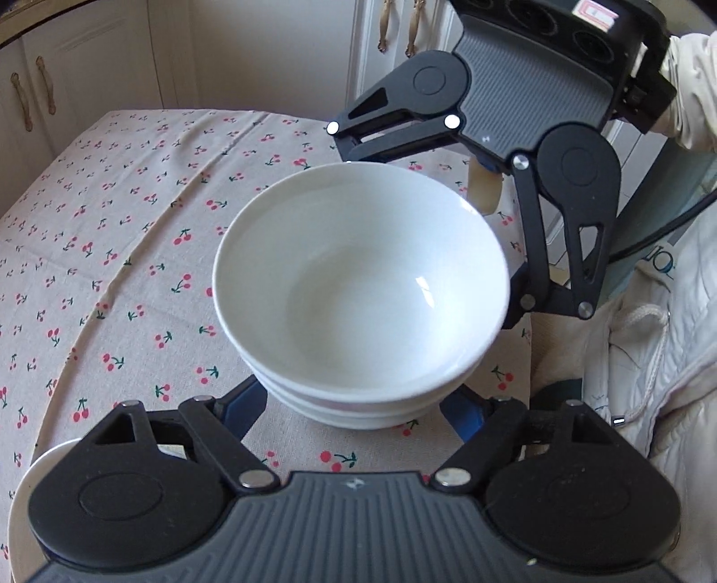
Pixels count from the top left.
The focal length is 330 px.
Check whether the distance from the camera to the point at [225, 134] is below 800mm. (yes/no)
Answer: Yes.
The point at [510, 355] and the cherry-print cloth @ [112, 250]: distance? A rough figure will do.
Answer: I get 312mm.
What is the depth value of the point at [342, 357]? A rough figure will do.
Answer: I'd estimate 140mm.
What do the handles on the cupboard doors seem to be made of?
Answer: They seem to be made of metal.
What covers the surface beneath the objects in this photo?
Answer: A pale cloth with a cherry print
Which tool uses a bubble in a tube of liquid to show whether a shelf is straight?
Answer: A spirit level uses a bubble to show whether a shelf is straight.
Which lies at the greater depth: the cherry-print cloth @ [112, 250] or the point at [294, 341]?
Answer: The cherry-print cloth @ [112, 250] is further.
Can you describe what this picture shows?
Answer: Two black grippers are on either side of a white bowl above a cherry-patterned cloth, with white cupboards in the background.
